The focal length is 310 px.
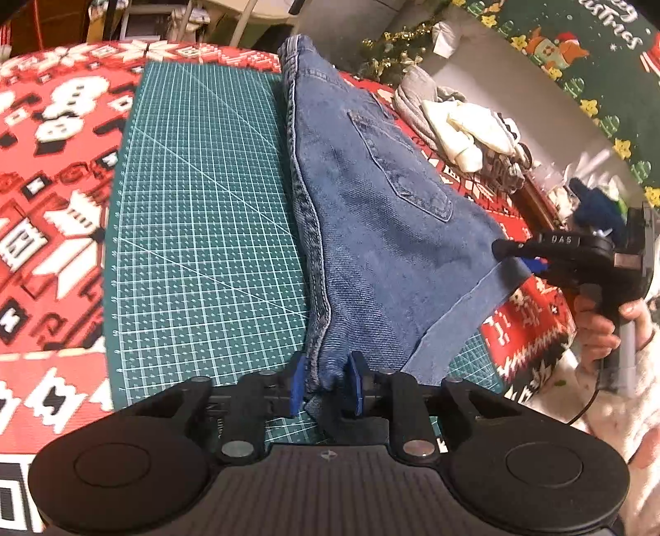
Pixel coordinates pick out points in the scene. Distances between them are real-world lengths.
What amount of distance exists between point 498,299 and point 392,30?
1.72m

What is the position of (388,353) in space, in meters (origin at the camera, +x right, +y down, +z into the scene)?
(0.037, 0.041, 0.190)

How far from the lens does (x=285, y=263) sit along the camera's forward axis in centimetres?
20.4

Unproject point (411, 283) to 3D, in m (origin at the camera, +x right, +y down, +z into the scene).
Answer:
(0.062, -0.004, 0.227)

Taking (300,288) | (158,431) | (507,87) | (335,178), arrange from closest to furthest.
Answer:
(158,431) < (300,288) < (335,178) < (507,87)

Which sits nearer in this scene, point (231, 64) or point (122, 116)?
point (122, 116)

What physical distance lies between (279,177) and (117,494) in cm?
24.3

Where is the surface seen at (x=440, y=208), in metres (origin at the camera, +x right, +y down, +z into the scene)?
(0.100, -0.072, 0.257)

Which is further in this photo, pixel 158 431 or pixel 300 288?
pixel 300 288

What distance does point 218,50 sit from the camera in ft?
1.07

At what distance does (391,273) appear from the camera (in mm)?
218

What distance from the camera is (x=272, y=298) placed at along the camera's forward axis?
7.36 inches

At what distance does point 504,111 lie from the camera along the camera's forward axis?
1.00m

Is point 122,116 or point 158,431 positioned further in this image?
point 122,116

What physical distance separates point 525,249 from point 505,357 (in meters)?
0.11

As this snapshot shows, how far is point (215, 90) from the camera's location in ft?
0.88

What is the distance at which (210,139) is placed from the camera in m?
0.23

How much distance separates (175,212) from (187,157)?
0.06 metres

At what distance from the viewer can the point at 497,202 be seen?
1.505ft

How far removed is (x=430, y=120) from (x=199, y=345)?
463 mm

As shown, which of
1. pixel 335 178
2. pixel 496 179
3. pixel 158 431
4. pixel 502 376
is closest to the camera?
pixel 158 431

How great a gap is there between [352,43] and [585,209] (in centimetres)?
148.2

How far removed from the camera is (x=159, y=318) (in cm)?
14.9
